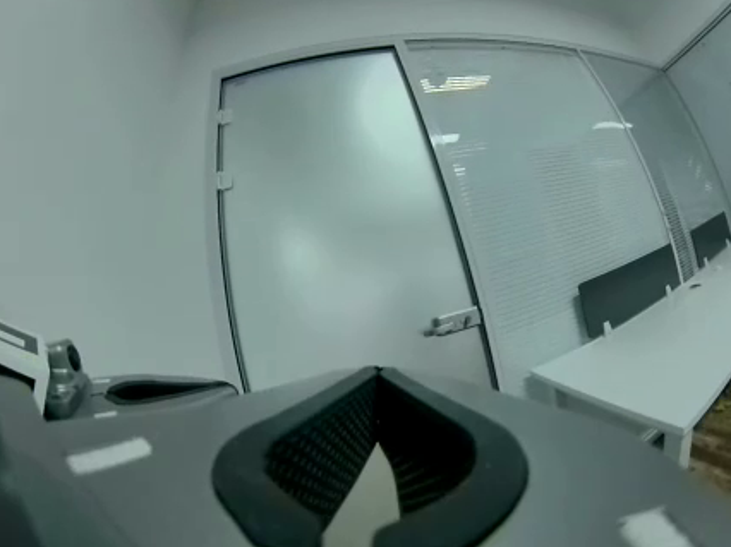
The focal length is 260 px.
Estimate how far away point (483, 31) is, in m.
1.159
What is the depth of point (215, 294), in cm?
80.1
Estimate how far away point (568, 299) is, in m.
0.887
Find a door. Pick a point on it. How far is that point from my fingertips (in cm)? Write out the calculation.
Where the fingertips would meet: at (363, 364), depth ≈ 10.7 cm
Door: at (326, 222), depth ≈ 90.9 cm
Ahead = object depth − fingertip depth = 90.9 − 10.7 = 80.2 cm
Right of the fingertips ≈ -17.9 cm
Down from the fingertips ≈ -12.8 cm
Distance = √(ahead² + right² + down²) = √(80.2² + (-17.9)² + (-12.8)²) = 83.2 cm
